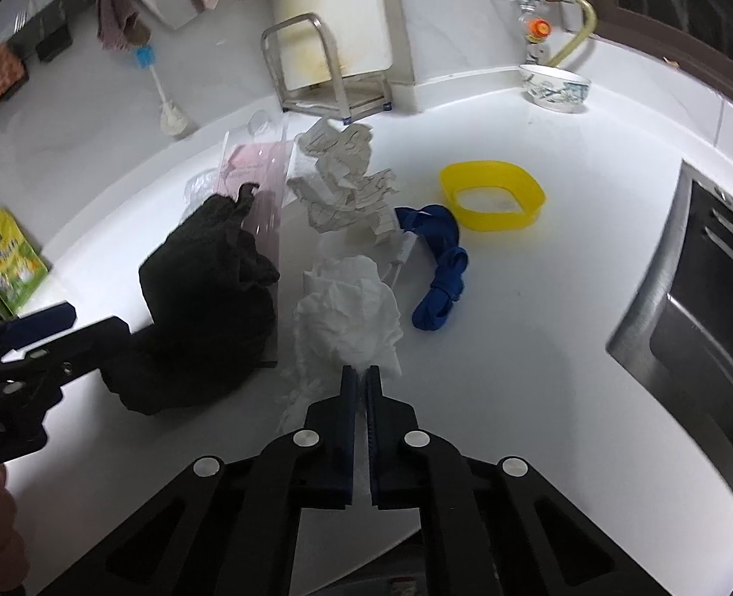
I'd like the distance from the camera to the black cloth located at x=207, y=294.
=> It's 134mm away.
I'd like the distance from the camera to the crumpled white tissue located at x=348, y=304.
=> It's 133mm away.
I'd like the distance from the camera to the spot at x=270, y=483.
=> It's 59mm away.
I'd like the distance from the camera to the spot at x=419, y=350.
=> It's 148mm away.
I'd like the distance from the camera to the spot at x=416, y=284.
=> It's 175mm away.
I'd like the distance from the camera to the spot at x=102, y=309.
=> It's 221mm away.
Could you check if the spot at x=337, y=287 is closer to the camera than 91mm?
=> nope
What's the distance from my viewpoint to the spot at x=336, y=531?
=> The depth is 100mm.
